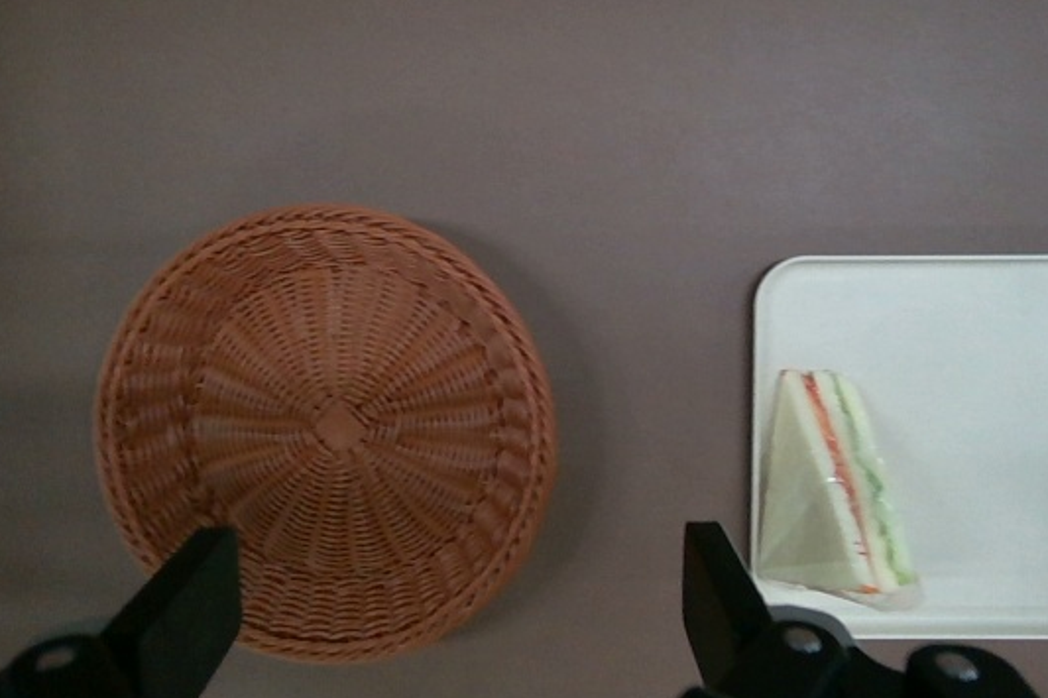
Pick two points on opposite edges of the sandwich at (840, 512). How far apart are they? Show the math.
True size ≈ 13.8 cm
Endpoints: (835, 595), (848, 383)
Size in pixels = √((848 − 835)² + (595 − 383)²) = 212 px
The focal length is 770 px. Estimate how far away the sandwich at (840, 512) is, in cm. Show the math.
Distance from the camera = focal length × true size / size in pixels = 770 × 13.8 / 212 = 50.1 cm
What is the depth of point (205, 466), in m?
0.523
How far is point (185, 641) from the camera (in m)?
0.121
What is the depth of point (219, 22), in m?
0.519
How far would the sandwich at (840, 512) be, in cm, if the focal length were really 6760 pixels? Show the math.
Distance from the camera = focal length × true size / size in pixels = 6760 × 13.8 / 212 = 440.0 cm
